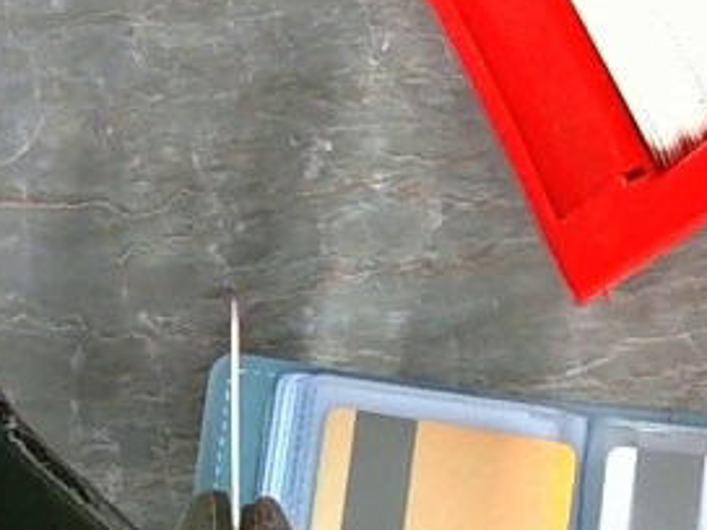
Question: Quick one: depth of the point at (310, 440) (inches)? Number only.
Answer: 8.4

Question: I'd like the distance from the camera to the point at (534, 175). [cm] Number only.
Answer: 20.4

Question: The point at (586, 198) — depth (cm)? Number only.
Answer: 19.8

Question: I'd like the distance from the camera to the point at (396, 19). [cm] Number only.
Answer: 25.5

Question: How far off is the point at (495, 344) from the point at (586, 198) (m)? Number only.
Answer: 0.046

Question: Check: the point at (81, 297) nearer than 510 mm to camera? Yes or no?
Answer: Yes.

